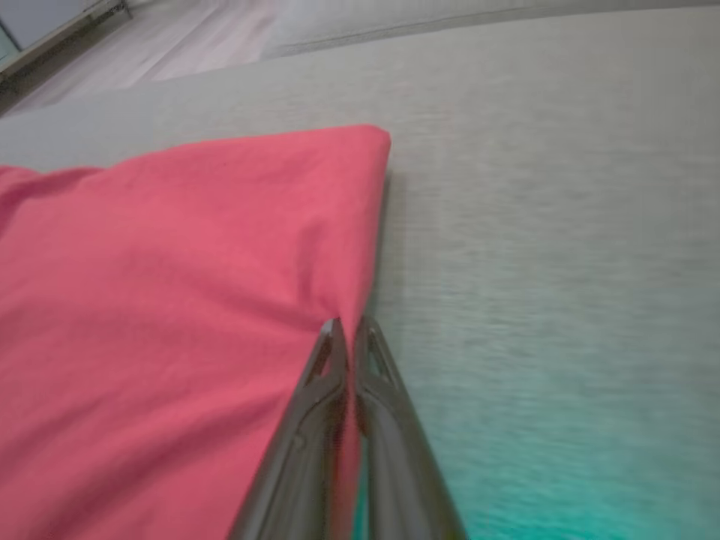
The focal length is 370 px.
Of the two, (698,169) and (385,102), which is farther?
(385,102)

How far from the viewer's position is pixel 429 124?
0.174 metres

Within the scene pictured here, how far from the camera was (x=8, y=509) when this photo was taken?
0.081m

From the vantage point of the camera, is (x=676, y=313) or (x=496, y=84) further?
(x=496, y=84)

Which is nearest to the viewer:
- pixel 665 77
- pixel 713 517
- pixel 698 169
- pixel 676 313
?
pixel 713 517

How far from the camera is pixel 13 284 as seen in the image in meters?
0.121

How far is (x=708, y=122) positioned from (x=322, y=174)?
15.2cm

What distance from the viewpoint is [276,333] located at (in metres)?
0.105

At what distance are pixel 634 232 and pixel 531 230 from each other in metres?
0.030

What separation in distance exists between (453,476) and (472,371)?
0.027m

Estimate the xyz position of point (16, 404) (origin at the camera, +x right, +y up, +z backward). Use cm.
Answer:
(-9.9, -3.8, -9.7)

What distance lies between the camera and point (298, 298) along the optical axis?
0.359 ft

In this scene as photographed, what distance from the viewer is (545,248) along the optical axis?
119mm

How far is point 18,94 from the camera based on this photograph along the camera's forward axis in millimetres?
1764

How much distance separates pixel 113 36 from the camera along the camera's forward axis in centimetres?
211.9

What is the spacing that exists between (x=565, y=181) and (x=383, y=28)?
1.234 ft

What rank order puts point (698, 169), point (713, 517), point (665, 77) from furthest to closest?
1. point (665, 77)
2. point (698, 169)
3. point (713, 517)

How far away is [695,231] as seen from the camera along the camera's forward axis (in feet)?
0.379

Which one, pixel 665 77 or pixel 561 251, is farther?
pixel 665 77

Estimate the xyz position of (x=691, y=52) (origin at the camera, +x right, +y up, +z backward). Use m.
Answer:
(0.166, 0.109, -0.191)

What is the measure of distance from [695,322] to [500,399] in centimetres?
5.7

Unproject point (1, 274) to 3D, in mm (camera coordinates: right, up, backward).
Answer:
(-130, -1, -126)

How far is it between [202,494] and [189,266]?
67 millimetres
